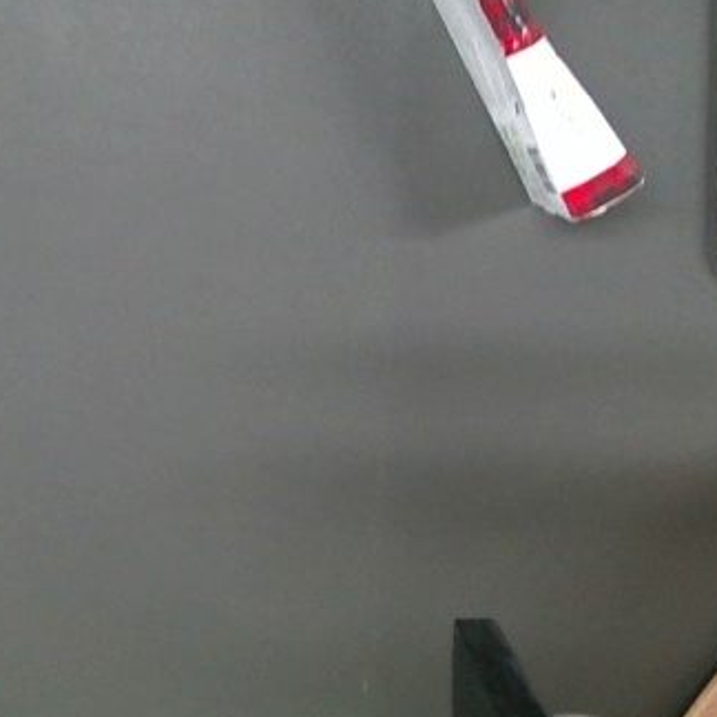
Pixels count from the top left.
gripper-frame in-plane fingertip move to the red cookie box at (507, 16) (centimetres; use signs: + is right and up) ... 13.3, 17.0
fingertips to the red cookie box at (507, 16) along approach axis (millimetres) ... 276
